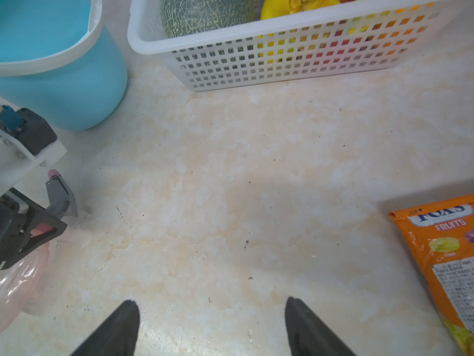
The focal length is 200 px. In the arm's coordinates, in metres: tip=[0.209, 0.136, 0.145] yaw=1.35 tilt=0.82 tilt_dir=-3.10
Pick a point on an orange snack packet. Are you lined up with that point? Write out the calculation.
Orange snack packet: pixel (444, 231)
Going straight down, the gripper lands at: (245, 278)
Gap right in the picture: about 0.171 m
Gap up in the picture: about 0.040 m
Picture right, in the arm's axes = (cos(yaw), sin(yaw)) = (cos(1.35), sin(1.35)) = (0.219, 0.976)
Picture up, in the arm's axes = (-sin(yaw), cos(yaw)) = (-0.976, 0.219)
Move = gap right * picture right + gap up * picture up = 0.171 * (0.219, 0.976) + 0.040 * (-0.976, 0.219) = (-0.002, 0.176) m
Target = tip + move = (0.209, 0.136) + (-0.002, 0.176) = (0.207, 0.312) m
Length of the move = sqrt((-0.002)^2 + 0.176^2) = 0.176 m
Lined up (within 0.02 m)? 0.176 >= 0.02, so no
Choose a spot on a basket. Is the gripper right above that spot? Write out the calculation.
Basket: pixel (361, 35)
Going straight down, the gripper lands at: (245, 278)
Gap right in the picture: about 0.126 m
Gap up in the picture: about 0.209 m
Picture right, in the arm's axes = (cos(yaw), sin(yaw)) = (cos(1.35), sin(1.35)) = (0.219, 0.976)
Picture up, in the arm's axes = (-sin(yaw), cos(yaw)) = (-0.976, 0.219)
Move = gap right * picture right + gap up * picture up = 0.126 * (0.219, 0.976) + 0.209 * (-0.976, 0.219) = (-0.176, 0.169) m
Target = tip + move = (0.209, 0.136) + (-0.176, 0.169) = (0.033, 0.305) m
Length of the move = sqrt((-0.176)^2 + 0.169^2) = 0.244 m
Lined up (within 0.02 m)? 0.244 >= 0.02, so no
